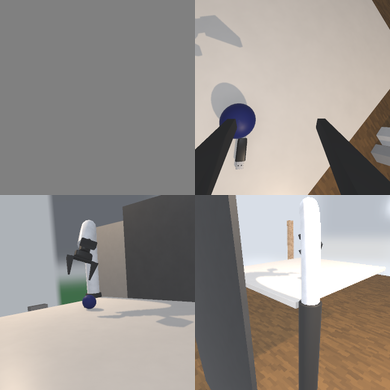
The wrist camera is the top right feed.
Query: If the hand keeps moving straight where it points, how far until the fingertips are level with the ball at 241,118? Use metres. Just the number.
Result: 0.050
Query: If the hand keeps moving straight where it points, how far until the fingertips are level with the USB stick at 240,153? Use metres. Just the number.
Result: 0.049
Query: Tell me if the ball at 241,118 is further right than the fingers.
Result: No
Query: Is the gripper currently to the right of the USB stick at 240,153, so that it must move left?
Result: Yes
